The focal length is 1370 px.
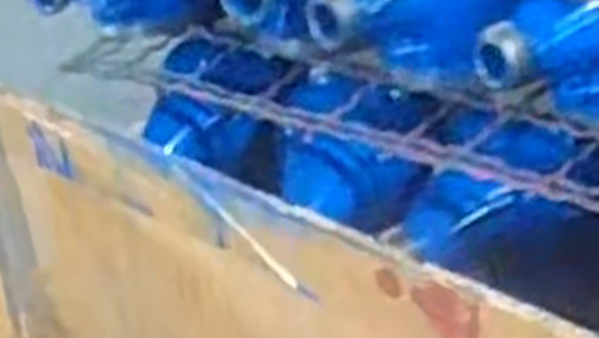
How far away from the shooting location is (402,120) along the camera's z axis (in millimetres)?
652

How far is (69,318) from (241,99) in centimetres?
13.5

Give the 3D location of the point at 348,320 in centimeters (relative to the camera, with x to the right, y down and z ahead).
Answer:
(1.8, 5.8, 52.1)

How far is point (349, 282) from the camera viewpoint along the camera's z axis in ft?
1.672

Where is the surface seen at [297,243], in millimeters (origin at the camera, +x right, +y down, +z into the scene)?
(-1, 28, 521)

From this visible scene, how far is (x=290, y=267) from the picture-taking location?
531 millimetres

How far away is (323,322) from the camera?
20.93 inches

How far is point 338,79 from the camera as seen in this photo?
0.662 meters

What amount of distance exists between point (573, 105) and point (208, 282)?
0.174 m

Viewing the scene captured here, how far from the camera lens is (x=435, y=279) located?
0.484m

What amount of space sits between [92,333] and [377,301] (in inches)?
7.98

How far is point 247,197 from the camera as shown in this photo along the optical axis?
21.07 inches

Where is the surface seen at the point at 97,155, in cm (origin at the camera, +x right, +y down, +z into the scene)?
(-8.6, -0.6, 58.5)

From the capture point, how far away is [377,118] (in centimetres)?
65.5

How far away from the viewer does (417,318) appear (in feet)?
1.612
